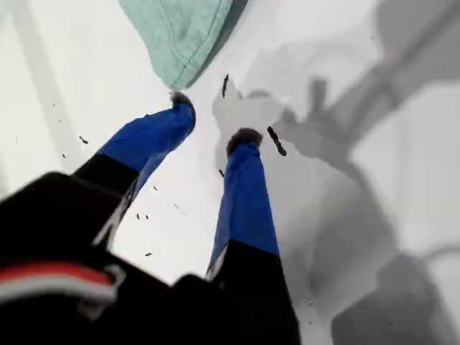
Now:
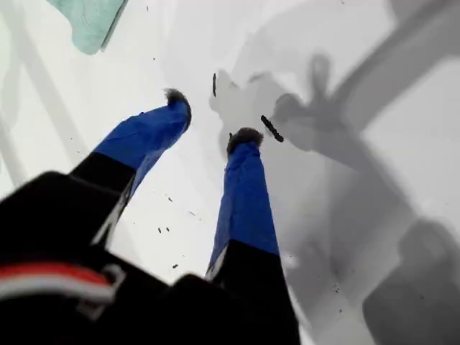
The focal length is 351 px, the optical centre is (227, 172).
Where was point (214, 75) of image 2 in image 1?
[227, 76]
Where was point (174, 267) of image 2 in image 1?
[147, 255]
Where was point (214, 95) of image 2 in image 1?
[222, 97]
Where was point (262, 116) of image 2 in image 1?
[269, 127]
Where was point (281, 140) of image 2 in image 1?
[284, 154]
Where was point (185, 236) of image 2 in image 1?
[166, 227]
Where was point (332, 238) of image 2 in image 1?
[316, 255]
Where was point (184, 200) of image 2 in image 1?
[171, 192]
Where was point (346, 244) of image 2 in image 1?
[328, 263]
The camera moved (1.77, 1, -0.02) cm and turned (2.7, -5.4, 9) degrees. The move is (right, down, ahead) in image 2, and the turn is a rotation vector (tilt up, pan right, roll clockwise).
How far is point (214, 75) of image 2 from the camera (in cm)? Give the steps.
Match in image 1: (227, 76)
Lens distortion: small
Without the rotation = (227, 76) rotated by (-2.7, 5.4, -9) degrees = (246, 92)
Shift in x = 246 - 214 = 32 px
Pixels from centre = 246 - 227 = 19 px
Depth = (focal length * move right - pixels from centre * move ahead) / shift = (351 * 1.77 - 19 * (-0.02)) / 32 = (621.27 - (-0.38)) / 32 = 621.65 / 32 = 19.4 cm
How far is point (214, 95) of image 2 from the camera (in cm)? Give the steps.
Match in image 1: (222, 97)
Lens distortion: small
Without the rotation = (222, 97) rotated by (-2.7, 5.4, -9) degrees = (245, 113)
Shift in x = 245 - 214 = 31 px
Pixels from centre = 245 - 227 = 18 px
Depth = (focal length * move right - pixels from centre * move ahead) / shift = (351 * 1.77 - 18 * (-0.02)) / 31 = (621.27 - (-0.36)) / 31 = 621.63 / 31 = 20.1 cm
